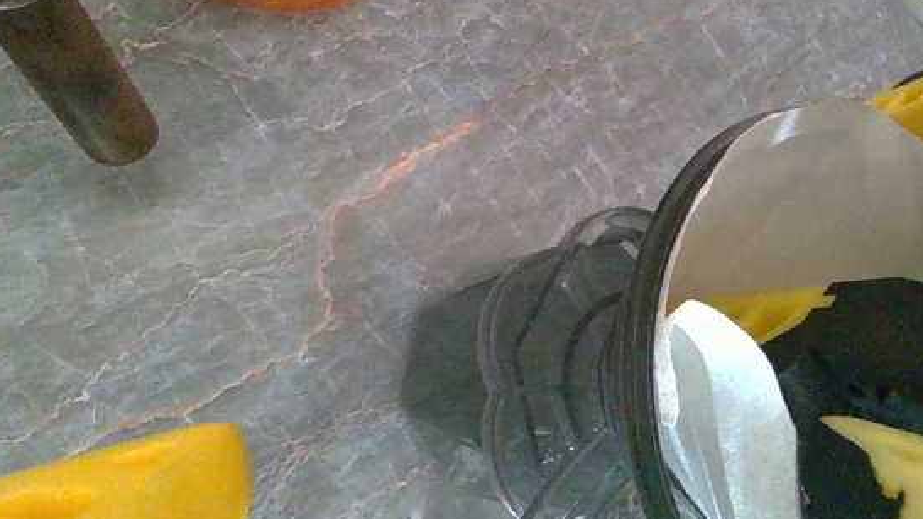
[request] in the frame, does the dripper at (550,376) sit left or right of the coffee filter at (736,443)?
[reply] left
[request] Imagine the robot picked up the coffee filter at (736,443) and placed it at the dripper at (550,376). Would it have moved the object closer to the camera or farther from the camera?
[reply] farther
